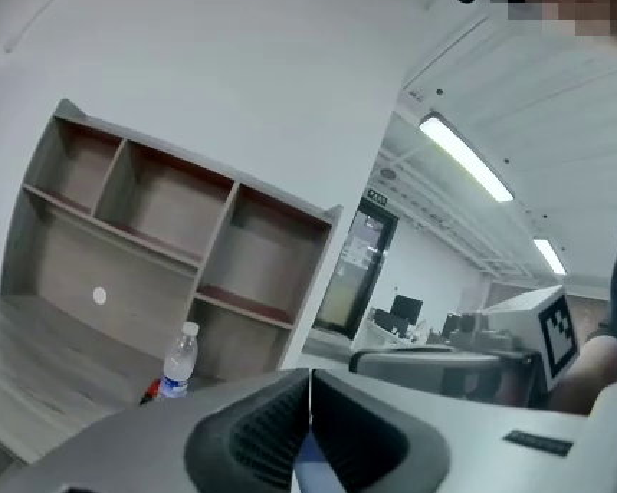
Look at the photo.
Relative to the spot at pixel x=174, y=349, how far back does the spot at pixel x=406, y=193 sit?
105.7 inches

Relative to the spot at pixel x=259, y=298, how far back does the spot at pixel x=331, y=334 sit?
103.6 inches

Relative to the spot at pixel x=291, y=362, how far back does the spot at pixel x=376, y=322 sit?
95.6 inches

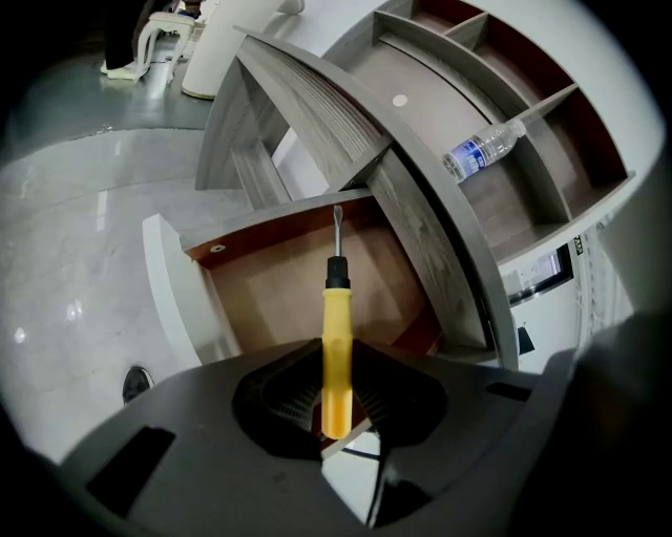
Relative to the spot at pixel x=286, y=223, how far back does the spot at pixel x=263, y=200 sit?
16.0 inches

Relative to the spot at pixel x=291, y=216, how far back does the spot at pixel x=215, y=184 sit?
19.9 inches

